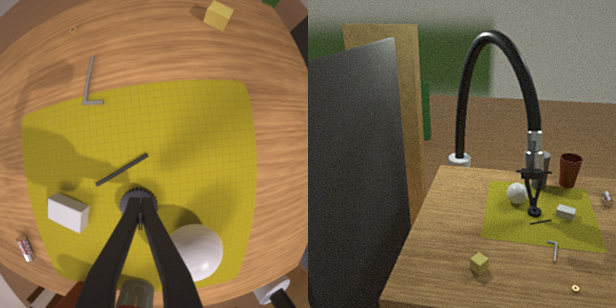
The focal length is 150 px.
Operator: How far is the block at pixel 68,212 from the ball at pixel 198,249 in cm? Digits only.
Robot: 14.7
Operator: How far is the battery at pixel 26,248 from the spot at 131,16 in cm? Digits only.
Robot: 44.1
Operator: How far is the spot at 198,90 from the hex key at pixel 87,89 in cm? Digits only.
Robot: 13.4
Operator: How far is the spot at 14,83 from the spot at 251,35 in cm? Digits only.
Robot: 42.9
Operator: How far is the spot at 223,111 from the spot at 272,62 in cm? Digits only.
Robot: 14.7
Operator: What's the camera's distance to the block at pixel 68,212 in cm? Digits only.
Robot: 14.6
